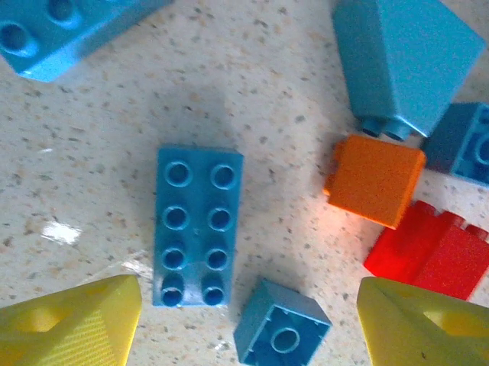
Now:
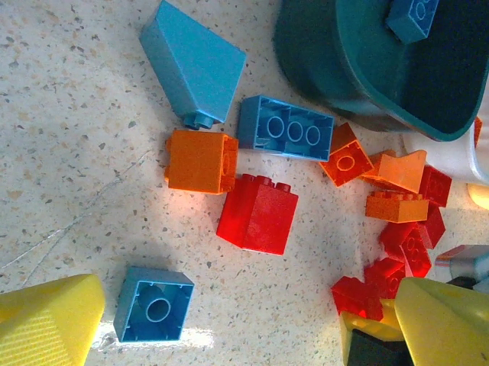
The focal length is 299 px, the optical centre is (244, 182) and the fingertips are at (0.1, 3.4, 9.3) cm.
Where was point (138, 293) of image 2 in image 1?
[270, 317]
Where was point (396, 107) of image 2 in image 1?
out of view
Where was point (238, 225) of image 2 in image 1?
[402, 266]
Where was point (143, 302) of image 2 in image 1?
[271, 326]
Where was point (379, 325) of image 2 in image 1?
out of view
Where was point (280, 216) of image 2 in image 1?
[465, 270]
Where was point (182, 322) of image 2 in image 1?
[307, 361]
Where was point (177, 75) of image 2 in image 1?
[382, 66]
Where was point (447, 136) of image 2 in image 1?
out of view
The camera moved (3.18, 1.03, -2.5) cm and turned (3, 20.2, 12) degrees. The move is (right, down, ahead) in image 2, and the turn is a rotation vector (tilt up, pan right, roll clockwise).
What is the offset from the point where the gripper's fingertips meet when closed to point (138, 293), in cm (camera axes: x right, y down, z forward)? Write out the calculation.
Match in image 1: (270, 317)
Lens distortion: small
Corrected for the turn = (270, 317) rotated by (-3, -20.2, -12) degrees = (194, 341)
Shift in x = 194 - 138 = 56 px
Pixels from centre = 194 - 244 = -50 px
Depth = (focal length * move right - pixels from centre * move ahead) / shift = (299 * 3.18 - (-50) * (-2.5)) / 56 = (950.82 - 125) / 56 = 825.82 / 56 = 14.7 cm
Right of the camera = (x - centre x) * depth / focal length = (138 - 244) * 14.7 / 299 = -5.2 cm
Down from the camera = (y - centre y) * depth / focal length = (293 - 182) * 14.7 / 299 = 5.5 cm
From the fingertips = (right, down, depth) - fingertips = (-5.2, 5.5, 14.7) - (0.1, 3.4, 9.3) = (-5.3, 2.1, 5.4) cm
Between the fingers? no
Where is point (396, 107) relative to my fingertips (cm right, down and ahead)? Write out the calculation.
Match in image 1: out of view, so can't triangulate
Depth by eye ≈ 16.8 cm
Right of the camera = (x - centre x) * depth / focal length = (396 - 244) * 16.8 / 299 = 8.5 cm
Down from the camera = (y - centre y) * depth / focal length = (107 - 182) * 16.8 / 299 = -4.2 cm
From the fingertips = (right, down, depth) - fingertips = (8.5, -4.2, 16.8) - (0.1, 3.4, 9.3) = (8.4, -7.6, 7.5) cm
Between the fingers? no
